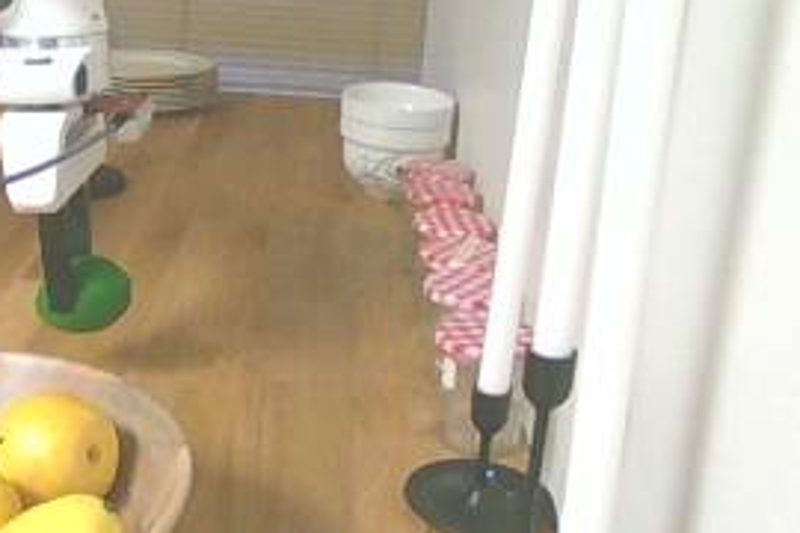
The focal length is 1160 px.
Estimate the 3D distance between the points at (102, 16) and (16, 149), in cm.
13.5
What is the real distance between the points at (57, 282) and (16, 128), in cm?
14.9
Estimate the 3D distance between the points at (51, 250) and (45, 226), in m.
0.021
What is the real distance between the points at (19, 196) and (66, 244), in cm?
8.2
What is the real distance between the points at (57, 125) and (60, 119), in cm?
0.5
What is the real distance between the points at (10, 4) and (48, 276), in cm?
21.8
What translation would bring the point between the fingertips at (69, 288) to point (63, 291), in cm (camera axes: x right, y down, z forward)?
0.0, 0.1, -3.5
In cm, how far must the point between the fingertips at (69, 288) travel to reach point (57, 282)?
3.9
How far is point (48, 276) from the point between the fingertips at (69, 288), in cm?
4.3
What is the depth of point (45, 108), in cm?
85.6
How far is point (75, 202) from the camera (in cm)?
98.3
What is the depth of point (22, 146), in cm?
84.8
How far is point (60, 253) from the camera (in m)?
0.928
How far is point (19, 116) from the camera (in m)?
0.851
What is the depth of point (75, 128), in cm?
93.0
